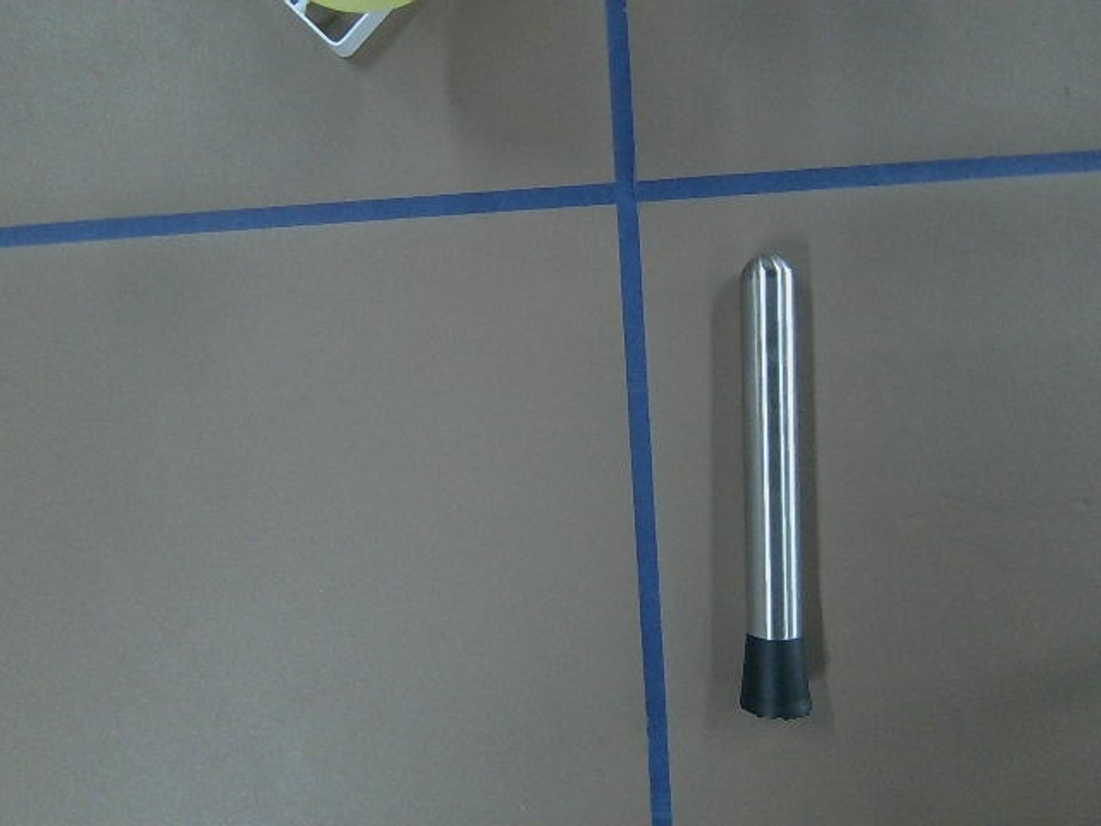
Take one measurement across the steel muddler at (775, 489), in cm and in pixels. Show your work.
True size ≈ 21.0 cm
Endpoints: (775, 255), (775, 718)
Size in the image = 718 − 255 = 463 px
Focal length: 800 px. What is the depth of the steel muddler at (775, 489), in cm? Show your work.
Distance = focal length × true size / size in the image = 800 × 21.0 / 463 = 36.3 cm
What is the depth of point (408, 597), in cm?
39.1
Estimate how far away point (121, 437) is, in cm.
39.2
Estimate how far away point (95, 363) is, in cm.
39.0
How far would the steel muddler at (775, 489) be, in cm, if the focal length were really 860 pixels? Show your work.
Distance = focal length × true size / size in the image = 860 × 21.0 / 463 = 39.0 cm
